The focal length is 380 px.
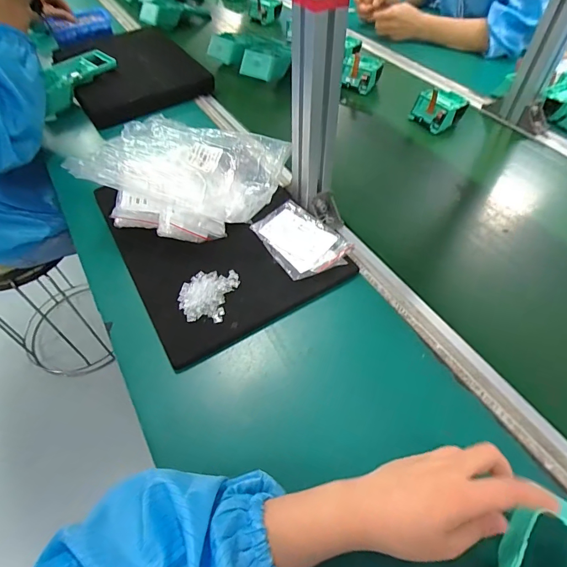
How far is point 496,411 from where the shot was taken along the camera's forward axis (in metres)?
0.37

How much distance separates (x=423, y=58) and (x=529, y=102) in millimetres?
355

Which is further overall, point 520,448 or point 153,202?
point 153,202

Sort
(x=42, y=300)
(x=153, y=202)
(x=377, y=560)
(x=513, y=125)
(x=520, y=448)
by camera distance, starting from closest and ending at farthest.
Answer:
(x=377, y=560) < (x=520, y=448) < (x=153, y=202) < (x=513, y=125) < (x=42, y=300)

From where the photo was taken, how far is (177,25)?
1.06 metres

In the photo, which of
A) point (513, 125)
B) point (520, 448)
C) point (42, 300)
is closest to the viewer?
point (520, 448)

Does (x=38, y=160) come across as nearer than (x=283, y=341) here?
No

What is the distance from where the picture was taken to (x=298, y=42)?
384 millimetres

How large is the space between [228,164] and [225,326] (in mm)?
245

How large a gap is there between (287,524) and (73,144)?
82.6 centimetres

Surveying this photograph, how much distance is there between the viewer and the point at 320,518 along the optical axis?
274 mm

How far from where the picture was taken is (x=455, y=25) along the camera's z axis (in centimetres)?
84.1

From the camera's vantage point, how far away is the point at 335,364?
421mm

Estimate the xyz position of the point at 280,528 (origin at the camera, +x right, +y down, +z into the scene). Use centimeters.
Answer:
(-0.2, 17.6, 27.1)

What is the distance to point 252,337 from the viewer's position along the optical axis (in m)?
0.43

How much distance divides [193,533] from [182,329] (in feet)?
0.74

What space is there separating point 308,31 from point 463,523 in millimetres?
436

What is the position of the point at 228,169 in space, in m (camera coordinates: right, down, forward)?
(-0.078, -0.162, 0.534)

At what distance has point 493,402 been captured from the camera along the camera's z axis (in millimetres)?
378

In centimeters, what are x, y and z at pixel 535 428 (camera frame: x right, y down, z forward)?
(24.3, 14.0, 36.2)

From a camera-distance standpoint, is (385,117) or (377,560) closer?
(377,560)

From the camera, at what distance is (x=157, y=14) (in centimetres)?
99.7

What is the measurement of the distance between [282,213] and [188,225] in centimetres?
12.8
